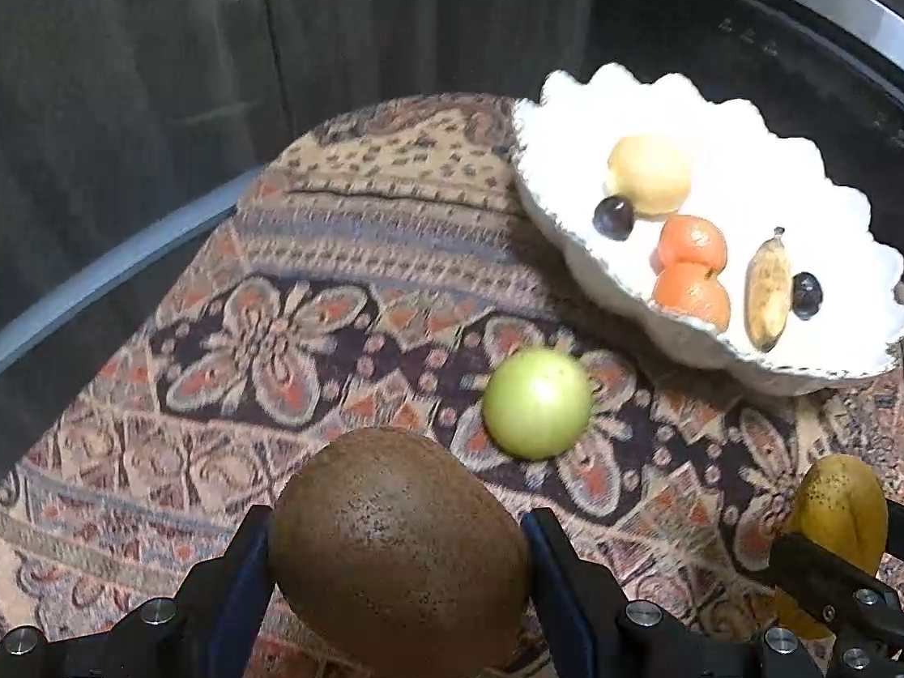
the green apple at 536,402_width (m) = 0.047
the patterned cloth at 277,342 camera distance (m) = 0.249
the green apple at 536,402 vs the brown kiwi at 398,556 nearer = brown kiwi
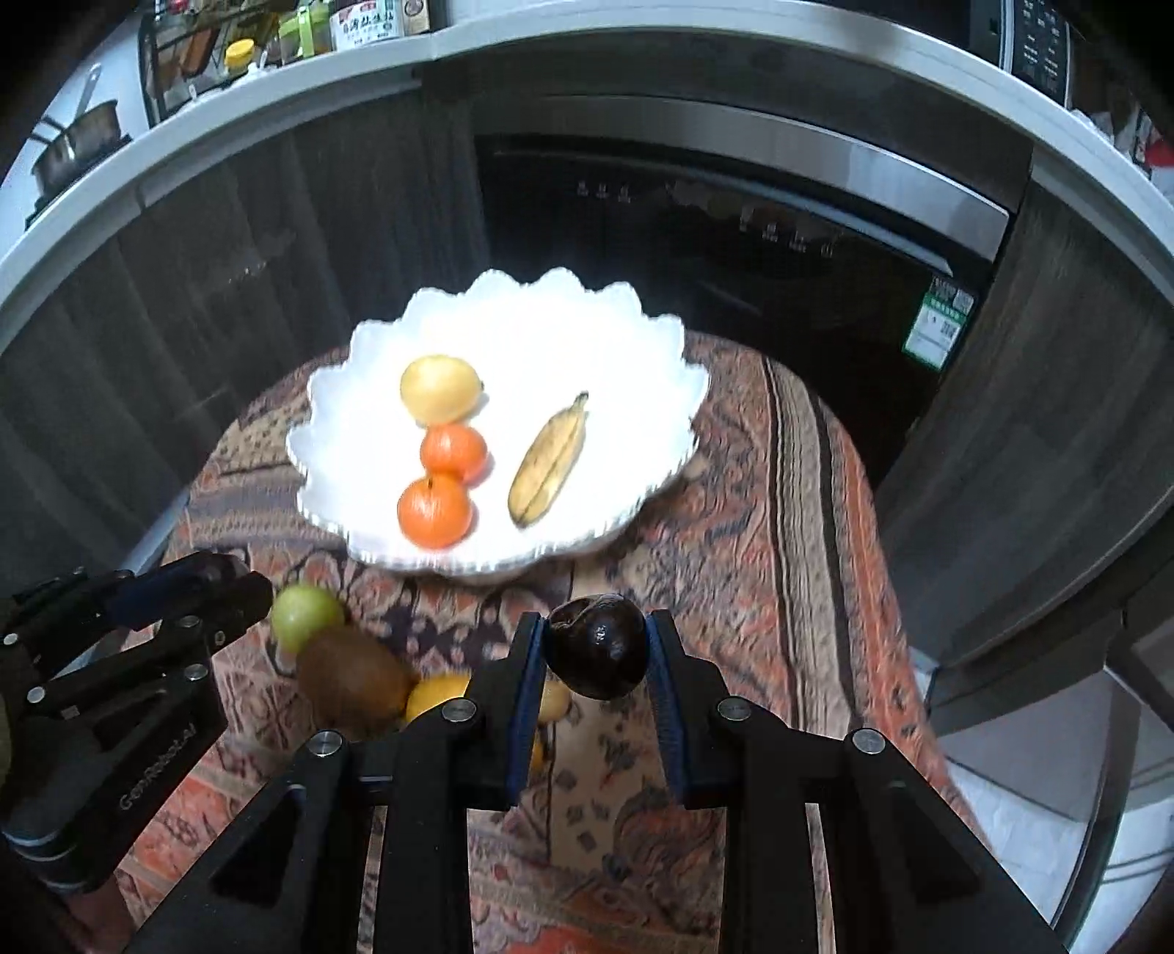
the small banana at 549,463_width (m) = 0.030
the yellow lemon at 439,390 camera distance (m) = 0.301
the brown kiwi-like fruit at 353,679 vs the bowl at 632,368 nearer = brown kiwi-like fruit
